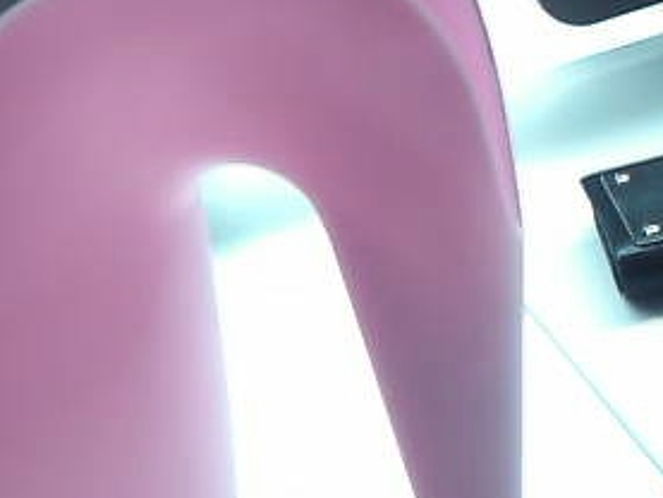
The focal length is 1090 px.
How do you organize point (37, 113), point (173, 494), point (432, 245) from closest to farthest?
point (37, 113) < point (432, 245) < point (173, 494)

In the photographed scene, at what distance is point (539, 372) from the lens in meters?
0.408

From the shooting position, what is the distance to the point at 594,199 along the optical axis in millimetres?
461

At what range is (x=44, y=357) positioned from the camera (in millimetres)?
177

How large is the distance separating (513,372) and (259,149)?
0.062 metres

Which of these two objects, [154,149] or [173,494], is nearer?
[154,149]

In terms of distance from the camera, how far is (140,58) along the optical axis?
0.524ft

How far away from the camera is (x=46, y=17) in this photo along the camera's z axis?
151mm

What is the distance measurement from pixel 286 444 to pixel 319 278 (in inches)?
4.98

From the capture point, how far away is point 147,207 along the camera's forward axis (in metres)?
0.180

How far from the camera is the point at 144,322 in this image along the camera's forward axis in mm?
192

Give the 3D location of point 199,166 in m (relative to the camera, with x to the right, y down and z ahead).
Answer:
(-0.021, -0.013, 0.178)

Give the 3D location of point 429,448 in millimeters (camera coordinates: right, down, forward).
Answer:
(18, 37, 203)

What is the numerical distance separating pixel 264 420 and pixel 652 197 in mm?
178

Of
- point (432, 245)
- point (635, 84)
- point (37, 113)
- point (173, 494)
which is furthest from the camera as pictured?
point (635, 84)

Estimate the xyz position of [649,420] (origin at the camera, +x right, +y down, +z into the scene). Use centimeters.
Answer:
(10.5, 5.7, 36.9)

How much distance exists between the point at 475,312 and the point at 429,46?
1.91 inches

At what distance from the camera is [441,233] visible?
0.582 feet

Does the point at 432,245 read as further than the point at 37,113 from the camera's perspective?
Yes

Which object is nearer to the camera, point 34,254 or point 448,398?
point 34,254

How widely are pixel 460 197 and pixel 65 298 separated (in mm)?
65

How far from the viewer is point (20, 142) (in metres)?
0.158

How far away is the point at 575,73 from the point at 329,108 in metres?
0.526
